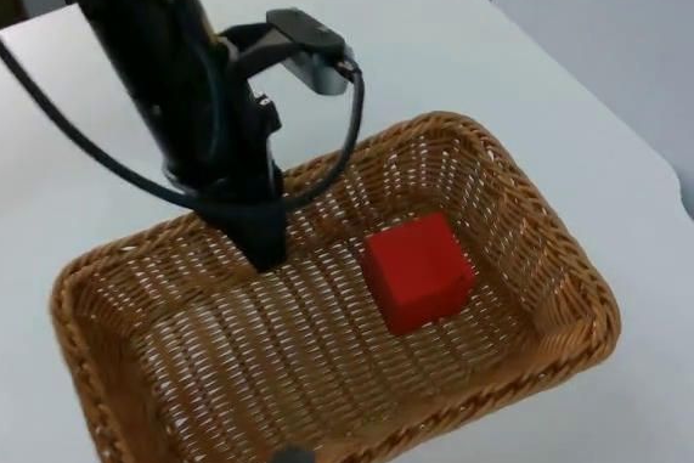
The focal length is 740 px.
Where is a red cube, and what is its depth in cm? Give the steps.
Pixel: (418, 271)
Edge pixels: (399, 225), (438, 319)
Size in pixels = √((438 − 399)² + (319 − 225)²) = 102 px
True size ≈ 7.6 cm
Distance from the camera = focal length × true size ÷ size in pixels = 740 × 7.6 ÷ 102 = 55.1 cm
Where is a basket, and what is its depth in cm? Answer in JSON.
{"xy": [592, 303], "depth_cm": 46.3}
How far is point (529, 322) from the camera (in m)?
0.55
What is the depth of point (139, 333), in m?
0.55
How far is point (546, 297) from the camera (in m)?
0.52
